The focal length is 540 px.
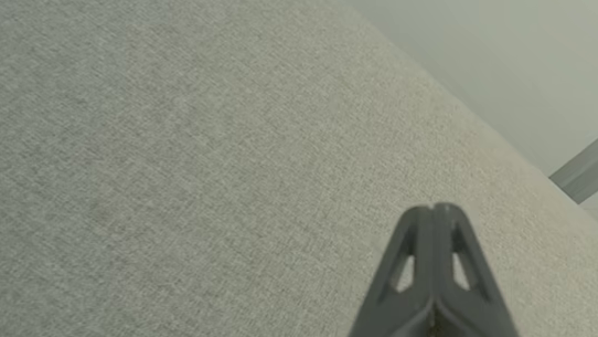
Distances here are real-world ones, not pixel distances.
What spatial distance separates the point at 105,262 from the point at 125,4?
0.497ft

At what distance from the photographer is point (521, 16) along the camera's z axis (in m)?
0.69

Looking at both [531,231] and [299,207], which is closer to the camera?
[299,207]

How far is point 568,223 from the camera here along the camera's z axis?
1.384ft

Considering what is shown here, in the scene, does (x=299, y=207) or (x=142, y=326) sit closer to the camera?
(x=142, y=326)

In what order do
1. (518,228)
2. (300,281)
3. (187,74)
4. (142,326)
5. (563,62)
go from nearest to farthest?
(142,326) < (300,281) < (187,74) < (518,228) < (563,62)

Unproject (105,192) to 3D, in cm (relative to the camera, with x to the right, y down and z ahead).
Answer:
(-7.2, 0.9, 22.2)

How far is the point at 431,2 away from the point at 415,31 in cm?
4.7

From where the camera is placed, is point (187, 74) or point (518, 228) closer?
point (187, 74)

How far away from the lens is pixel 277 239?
0.808ft

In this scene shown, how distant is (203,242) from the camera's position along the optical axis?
227mm

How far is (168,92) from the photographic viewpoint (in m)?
0.27

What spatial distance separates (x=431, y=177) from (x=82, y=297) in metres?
0.22

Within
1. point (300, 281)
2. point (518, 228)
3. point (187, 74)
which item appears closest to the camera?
point (300, 281)

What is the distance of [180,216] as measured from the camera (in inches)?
9.06

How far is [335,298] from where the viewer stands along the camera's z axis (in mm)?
241

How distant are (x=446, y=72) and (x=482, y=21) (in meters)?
0.09

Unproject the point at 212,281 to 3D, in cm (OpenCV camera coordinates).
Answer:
(-3.3, 4.4, 21.8)

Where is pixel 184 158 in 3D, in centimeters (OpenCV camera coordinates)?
(-4.8, -0.4, 25.0)

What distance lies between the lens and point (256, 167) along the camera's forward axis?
267mm

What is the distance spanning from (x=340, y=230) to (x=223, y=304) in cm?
7.6

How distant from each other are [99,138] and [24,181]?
0.114ft

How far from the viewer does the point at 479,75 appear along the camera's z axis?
2.450ft
